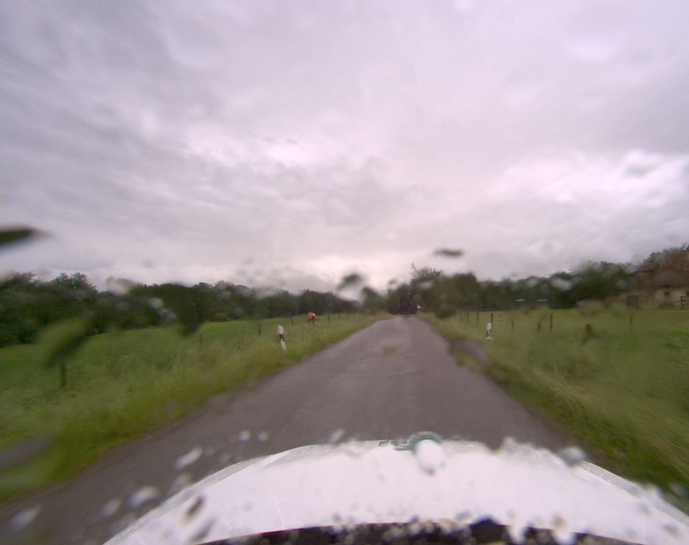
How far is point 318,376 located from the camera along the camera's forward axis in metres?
8.30

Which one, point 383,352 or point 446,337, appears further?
point 446,337

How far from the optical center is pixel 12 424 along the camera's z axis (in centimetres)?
508

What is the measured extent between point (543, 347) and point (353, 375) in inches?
172

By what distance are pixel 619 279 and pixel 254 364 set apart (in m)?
71.3

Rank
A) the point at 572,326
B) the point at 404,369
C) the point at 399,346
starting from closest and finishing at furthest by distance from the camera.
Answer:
the point at 404,369 < the point at 399,346 < the point at 572,326

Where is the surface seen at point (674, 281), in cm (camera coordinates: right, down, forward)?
(4224, 84, 4019)

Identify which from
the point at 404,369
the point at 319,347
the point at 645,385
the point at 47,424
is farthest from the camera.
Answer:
the point at 319,347

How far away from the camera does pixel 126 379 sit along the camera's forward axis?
799 centimetres

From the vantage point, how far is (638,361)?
408cm

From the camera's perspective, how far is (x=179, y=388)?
21.9 ft

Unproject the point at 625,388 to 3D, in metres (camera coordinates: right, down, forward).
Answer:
(3.80, 1.54, 4.25)

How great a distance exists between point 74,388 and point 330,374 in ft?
15.3

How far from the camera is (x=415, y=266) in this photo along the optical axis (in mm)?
55882

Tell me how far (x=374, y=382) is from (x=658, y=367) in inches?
187

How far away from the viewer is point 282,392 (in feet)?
23.2

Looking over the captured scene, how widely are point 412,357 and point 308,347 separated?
14.9ft

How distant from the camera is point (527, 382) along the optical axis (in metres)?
6.18

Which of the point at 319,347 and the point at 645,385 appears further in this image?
the point at 319,347

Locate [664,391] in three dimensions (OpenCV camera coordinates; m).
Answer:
(3.81, 1.38, 3.66)

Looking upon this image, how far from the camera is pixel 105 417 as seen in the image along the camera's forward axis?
508cm

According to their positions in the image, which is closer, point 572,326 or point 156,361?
point 156,361

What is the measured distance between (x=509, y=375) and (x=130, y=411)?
6434 millimetres
